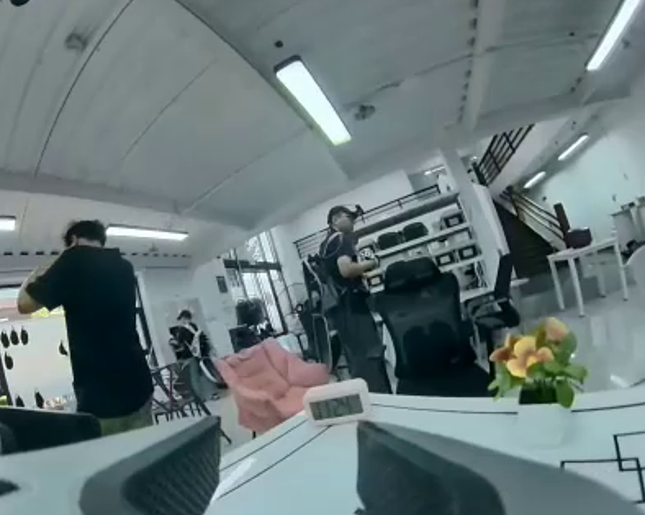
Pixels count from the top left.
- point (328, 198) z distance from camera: 157 inches.
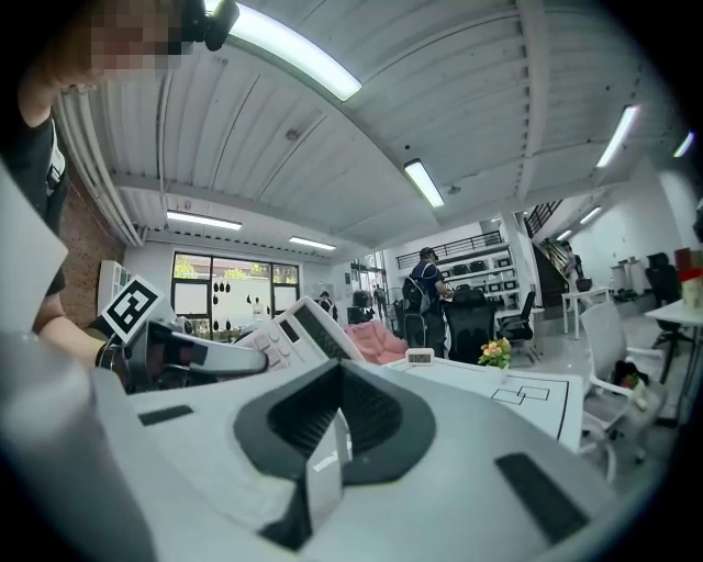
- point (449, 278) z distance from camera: 117 inches.
